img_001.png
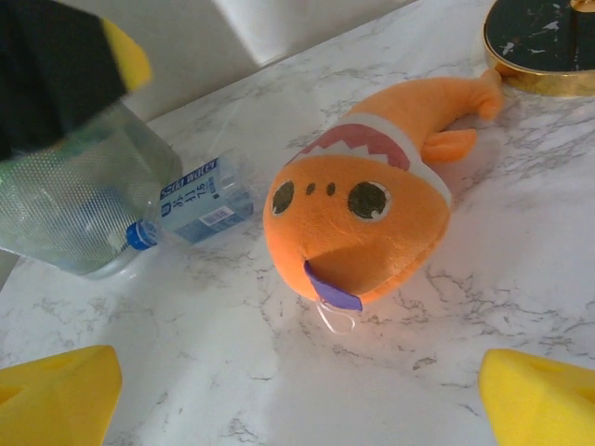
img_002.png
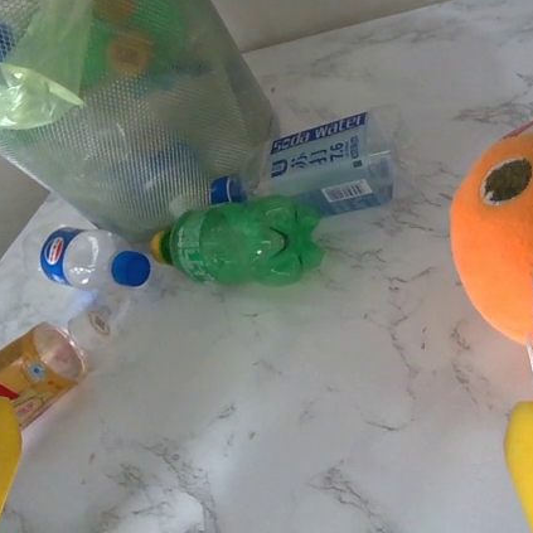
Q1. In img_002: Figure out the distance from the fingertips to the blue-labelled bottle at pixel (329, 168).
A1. around 10.2 inches

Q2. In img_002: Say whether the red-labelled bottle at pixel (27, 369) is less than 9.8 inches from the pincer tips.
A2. no

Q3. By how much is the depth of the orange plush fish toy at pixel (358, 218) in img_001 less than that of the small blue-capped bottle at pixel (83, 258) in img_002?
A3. 9.6 inches

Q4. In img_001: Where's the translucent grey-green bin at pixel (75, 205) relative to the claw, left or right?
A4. left

